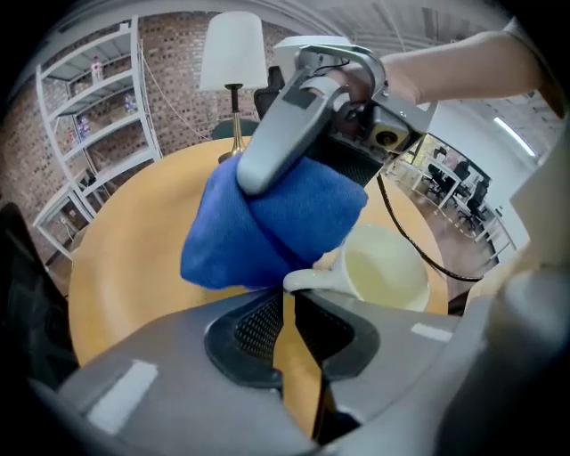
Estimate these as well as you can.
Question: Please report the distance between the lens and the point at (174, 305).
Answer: about 12.3 cm

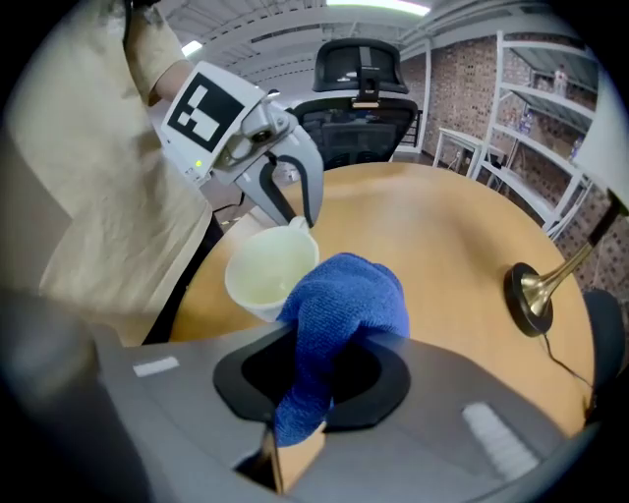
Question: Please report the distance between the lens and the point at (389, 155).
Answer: about 66.4 cm

